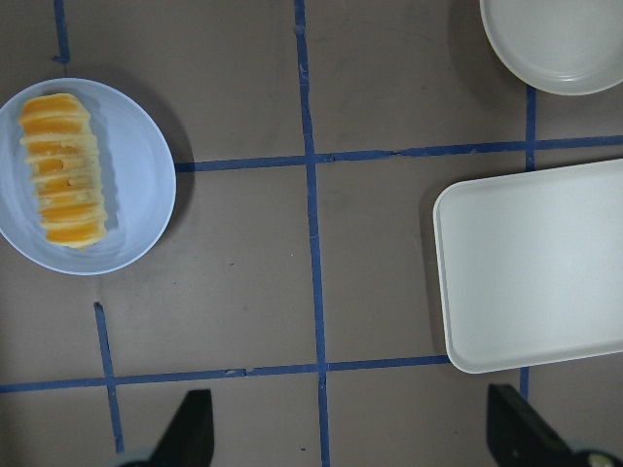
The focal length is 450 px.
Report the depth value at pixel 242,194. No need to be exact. 49 centimeters
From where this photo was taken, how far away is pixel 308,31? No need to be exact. 47 centimeters
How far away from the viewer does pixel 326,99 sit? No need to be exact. 48 centimeters
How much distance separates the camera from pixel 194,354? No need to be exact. 52 centimeters
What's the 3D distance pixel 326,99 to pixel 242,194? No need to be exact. 13 centimeters
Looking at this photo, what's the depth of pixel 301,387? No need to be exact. 53 centimeters
